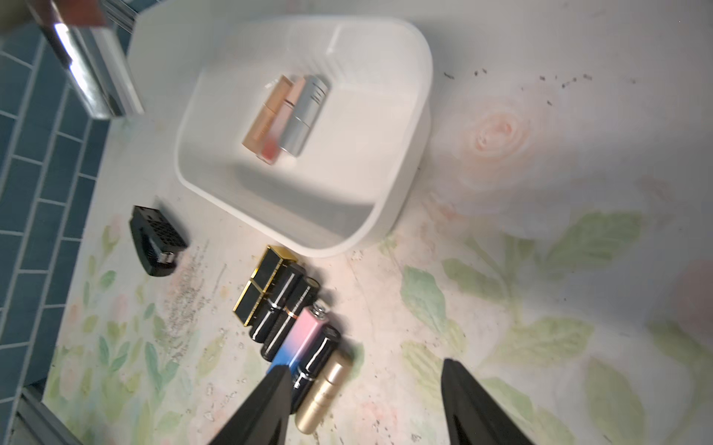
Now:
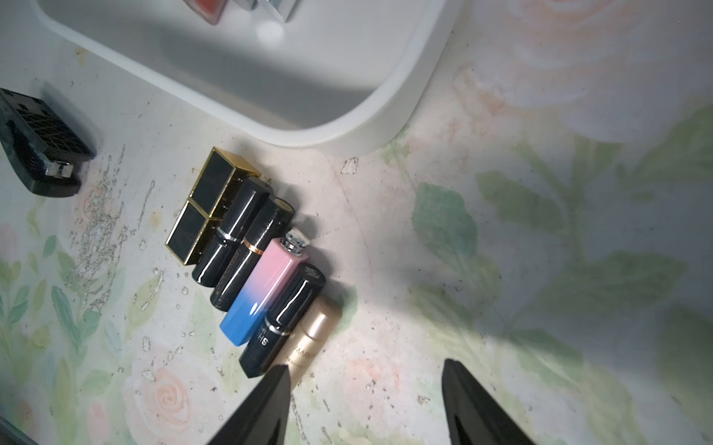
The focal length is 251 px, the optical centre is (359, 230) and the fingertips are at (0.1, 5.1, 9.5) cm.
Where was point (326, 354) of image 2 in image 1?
[341, 398]
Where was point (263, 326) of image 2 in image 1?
[296, 373]
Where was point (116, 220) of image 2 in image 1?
[197, 292]
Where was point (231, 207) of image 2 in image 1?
[278, 284]
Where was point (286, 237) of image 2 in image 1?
[313, 305]
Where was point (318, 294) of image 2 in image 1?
[335, 348]
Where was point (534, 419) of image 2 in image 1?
out of view
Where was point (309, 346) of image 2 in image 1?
[328, 389]
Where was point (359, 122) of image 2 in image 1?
[363, 234]
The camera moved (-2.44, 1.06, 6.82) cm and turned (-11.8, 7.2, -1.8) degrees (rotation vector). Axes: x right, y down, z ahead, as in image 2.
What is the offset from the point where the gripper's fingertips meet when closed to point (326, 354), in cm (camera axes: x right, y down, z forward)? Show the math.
In image 1: (341, 398)
Lens distortion: small, but non-square pixels can throw off triangulation
Depth ≈ 16.3 cm
Right of the camera ≈ -2.2 cm
Down from the camera ≈ 7.5 cm
From the fingertips = (right, down, depth) − fingertips = (-2.2, 7.5, 16.3) − (0.1, 5.1, 9.5) = (-2.3, 2.4, 6.8) cm
Would closing now pinch that exact spot? no
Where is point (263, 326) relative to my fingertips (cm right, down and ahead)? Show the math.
In image 1: (296, 373)
Lens distortion: small, but non-square pixels can throw off triangulation
Depth ≈ 15.4 cm
Right of the camera ≈ -5.9 cm
Down from the camera ≈ 5.5 cm
From the fingertips = (right, down, depth) − fingertips = (-5.9, 5.5, 15.4) − (0.1, 5.1, 9.5) = (-6.0, 0.4, 5.9) cm
Would closing now pinch that exact spot? no
